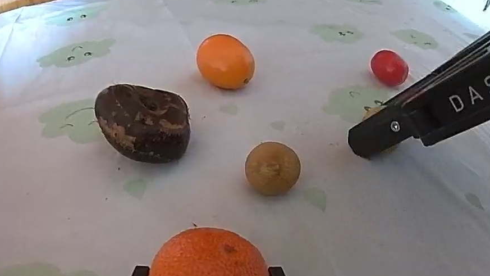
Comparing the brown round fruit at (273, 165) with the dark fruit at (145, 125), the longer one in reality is the dark fruit.
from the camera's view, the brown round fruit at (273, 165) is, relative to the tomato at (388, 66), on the left.
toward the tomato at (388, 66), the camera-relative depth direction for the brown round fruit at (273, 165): farther
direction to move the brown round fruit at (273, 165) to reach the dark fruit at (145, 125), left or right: left
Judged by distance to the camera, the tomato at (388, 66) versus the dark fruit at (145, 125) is farther.
